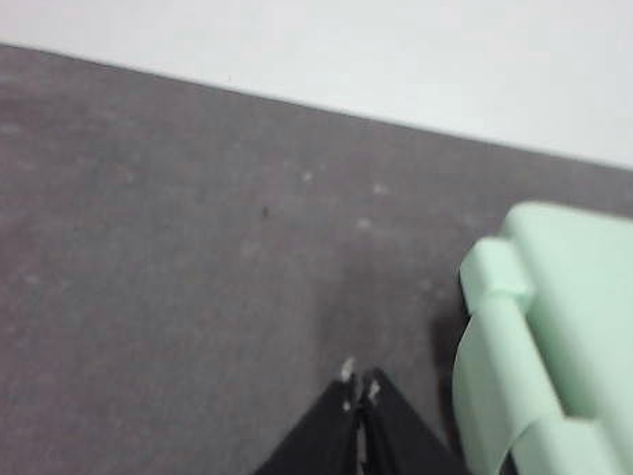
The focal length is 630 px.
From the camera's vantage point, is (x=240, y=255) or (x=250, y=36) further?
(x=250, y=36)

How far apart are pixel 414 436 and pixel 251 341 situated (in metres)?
0.26

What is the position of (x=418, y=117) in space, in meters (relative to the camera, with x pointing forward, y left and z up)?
(0.716, -0.118, 0.139)

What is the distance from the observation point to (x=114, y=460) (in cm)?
26.3

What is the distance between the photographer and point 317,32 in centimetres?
67.2

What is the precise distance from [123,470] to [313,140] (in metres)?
0.41

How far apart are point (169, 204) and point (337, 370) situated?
0.19 meters

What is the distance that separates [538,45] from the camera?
0.67 m

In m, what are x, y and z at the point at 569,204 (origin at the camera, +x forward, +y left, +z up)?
(0.596, -0.246, 0.032)

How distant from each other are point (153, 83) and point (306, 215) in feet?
0.94

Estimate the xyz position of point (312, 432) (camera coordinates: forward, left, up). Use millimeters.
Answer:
(95, 1, -29)

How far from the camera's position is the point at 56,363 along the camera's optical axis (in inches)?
11.92

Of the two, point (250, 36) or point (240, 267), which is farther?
point (250, 36)

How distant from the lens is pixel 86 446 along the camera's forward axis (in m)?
0.27

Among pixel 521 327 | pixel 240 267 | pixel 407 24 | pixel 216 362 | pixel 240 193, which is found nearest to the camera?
pixel 521 327

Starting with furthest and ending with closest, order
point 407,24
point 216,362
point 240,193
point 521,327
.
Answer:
point 407,24, point 240,193, point 216,362, point 521,327

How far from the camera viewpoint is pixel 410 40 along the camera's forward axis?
0.67 metres

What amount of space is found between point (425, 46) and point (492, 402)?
0.51m

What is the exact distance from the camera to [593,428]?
0.21 m

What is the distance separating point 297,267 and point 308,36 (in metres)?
0.35

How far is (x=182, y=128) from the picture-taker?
0.58 metres

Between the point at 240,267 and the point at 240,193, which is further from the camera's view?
the point at 240,193

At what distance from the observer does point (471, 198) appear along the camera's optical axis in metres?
0.56
